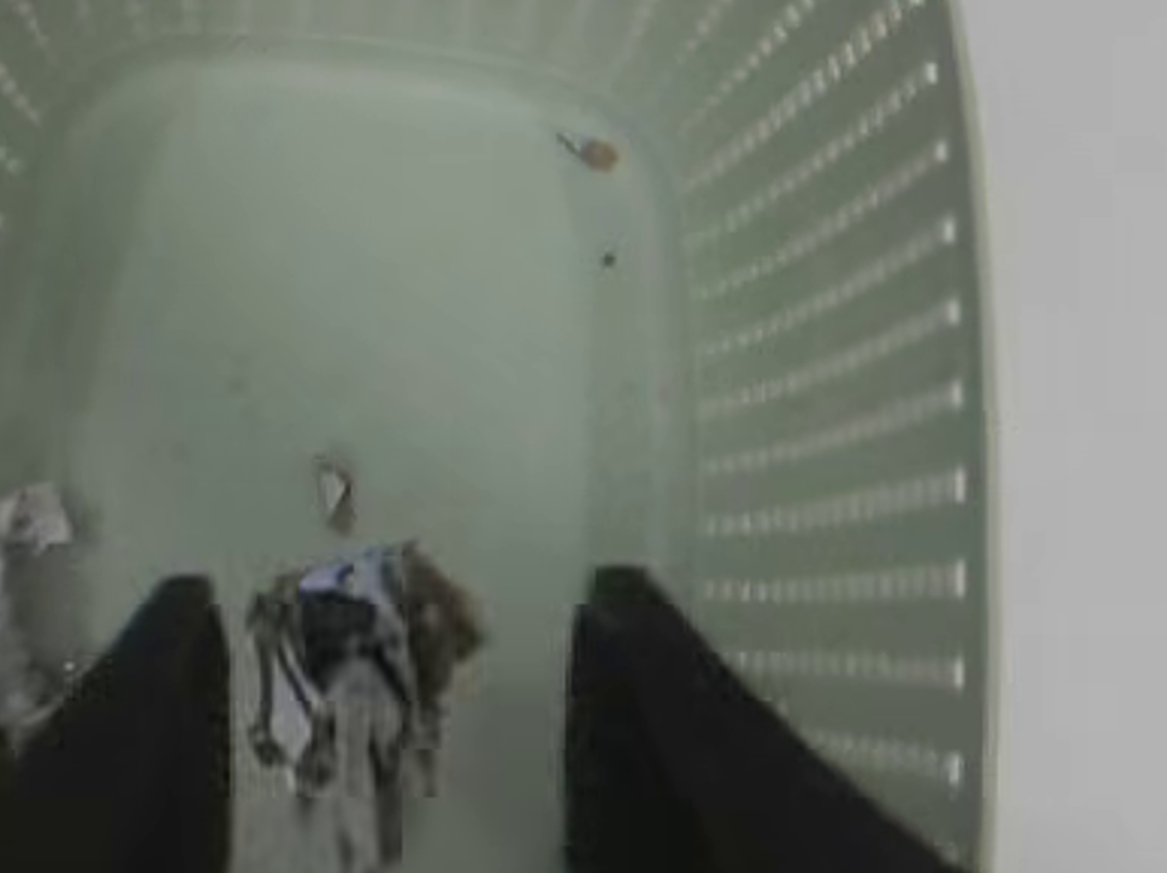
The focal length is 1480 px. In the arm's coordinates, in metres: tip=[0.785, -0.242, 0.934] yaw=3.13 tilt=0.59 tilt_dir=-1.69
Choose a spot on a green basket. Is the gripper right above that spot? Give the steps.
Green basket: pixel (811, 273)
Spot straight below the gripper: (324, 578)
Offset right in the image ≈ 0.074 m
Offset up in the image ≈ 0.047 m
Image right, in the arm's axes = (cos(yaw), sin(yaw)) = (cos(3.13), sin(3.13)) = (-1.000, 0.012)
Image up, in the arm's axes = (-sin(yaw), cos(yaw)) = (-0.012, -1.000)
Move = offset right × image right + offset up × image up = 0.074 × (-1.000, 0.012) + 0.047 × (-0.012, -1.000) = (-0.075, -0.046) m
Target = tip + move = (0.785, -0.242) + (-0.075, -0.046) = (0.710, -0.288) m
Length of the move = √((-0.075)² + (-0.046)²) = 0.088 m
Lined up (within 0.02 m)? 0.088 ≥ 0.02, so no
